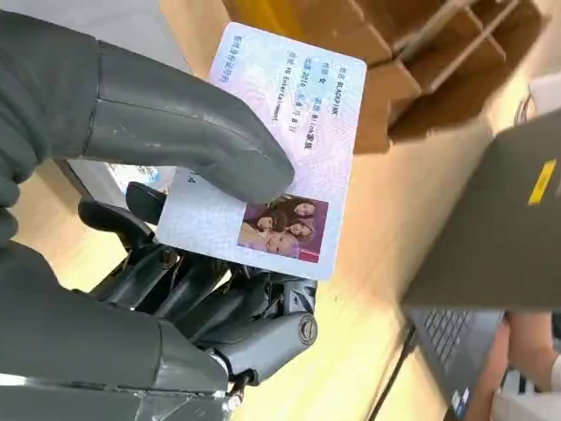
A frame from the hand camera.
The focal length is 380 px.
**Next: depth of the spot at pixel (400, 210) minus depth of the spot at pixel (264, 398).**
It's 12.7 cm farther away.

**Quick one: depth of the spot at pixel (434, 356)?**
The depth is 47.5 cm.

**Camera distance of the spot at pixel (369, 333)?**
It's roughly 39.7 cm from the lens.

**What's the distance between the spot at pixel (400, 210) and the spot at pixel (369, 333)?**
My estimate is 14.0 cm.

**How far is the spot at pixel (63, 224) from where the picture was taken?**
The depth is 21.8 cm.

**between the spot at pixel (462, 295) and the spot at pixel (468, 234) which is further from camera**
The farther one is the spot at pixel (468, 234).

**Between the spot at pixel (63, 224) and the spot at pixel (468, 234), what's the distance?**
Somewhere around 41.1 cm.

**Checking: how far is the spot at pixel (462, 295) from the spot at pixel (264, 398)?**
About 21.6 cm apart.

